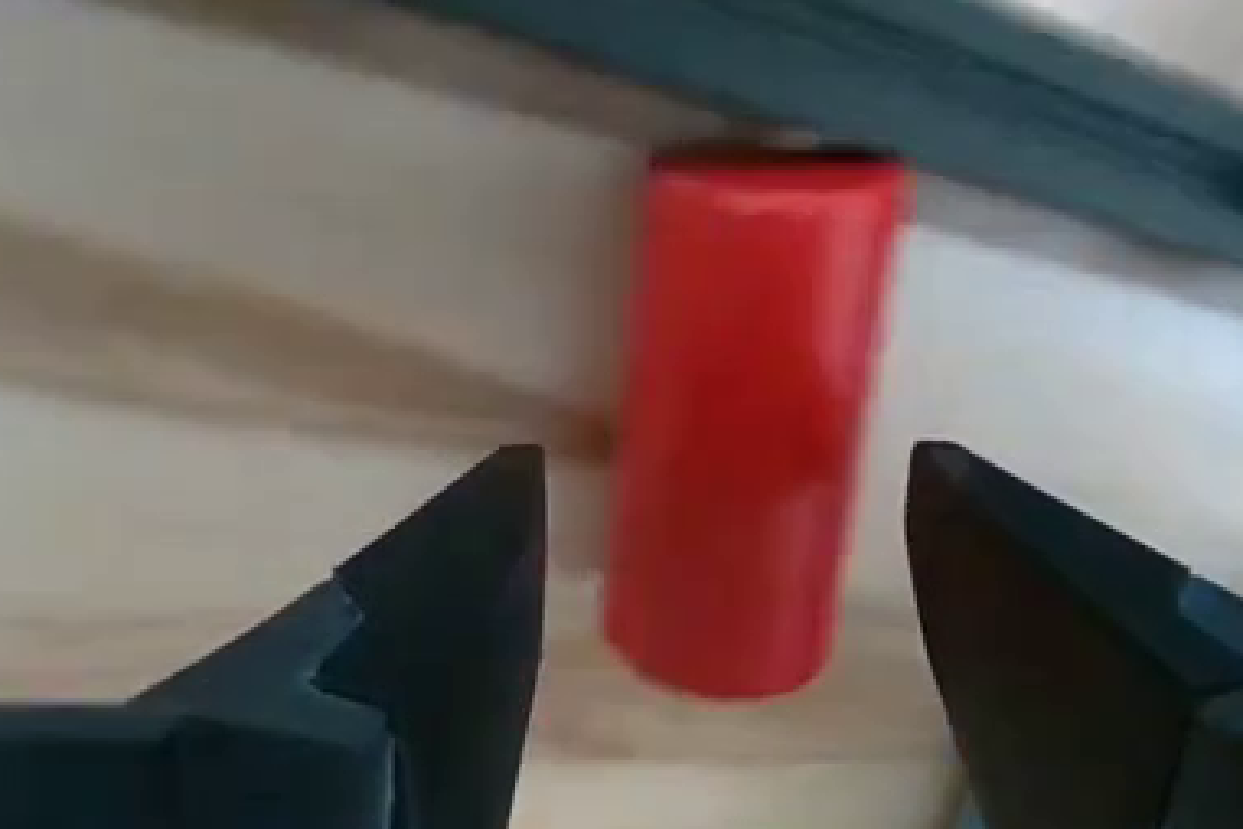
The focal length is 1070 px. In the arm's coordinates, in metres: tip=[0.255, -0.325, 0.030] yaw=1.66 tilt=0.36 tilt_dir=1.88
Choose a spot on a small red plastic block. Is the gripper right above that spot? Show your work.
Small red plastic block: at (751, 419)
Spot straight below the gripper: (683, 460)
Gap right in the image ~ 0.007 m
Gap up in the image ~ 0.005 m
Image right, in the arm's axes = (cos(yaw), sin(yaw)) = (cos(1.66), sin(1.66)) = (-0.089, 0.996)
Image up, in the arm's axes = (-sin(yaw), cos(yaw)) = (-0.996, -0.089)
Move = gap right * image right + gap up * image up = 0.007 * (-0.089, 0.996) + 0.005 * (-0.996, -0.089) = (-0.006, 0.007) m
Goal = tip + move = (0.255, -0.325) + (-0.006, 0.007) = (0.249, -0.318) m
Length of the move = sqrt((-0.006)**2 + 0.007**2) = 0.009 m
Lined up (within 0.02 m)? 0.009 < 0.02, so yes
